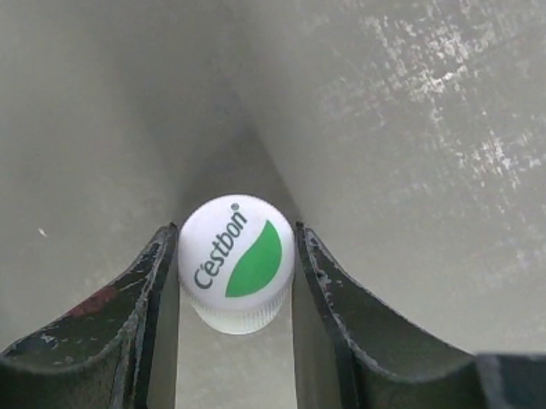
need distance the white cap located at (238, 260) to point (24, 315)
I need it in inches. 3.3 inches
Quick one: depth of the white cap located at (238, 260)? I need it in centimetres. 12.7 centimetres
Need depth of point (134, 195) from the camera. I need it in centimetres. 15.3 centimetres
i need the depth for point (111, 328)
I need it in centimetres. 8.3 centimetres
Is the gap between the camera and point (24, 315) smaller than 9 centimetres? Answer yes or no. no
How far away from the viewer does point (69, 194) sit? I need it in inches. 6.0 inches
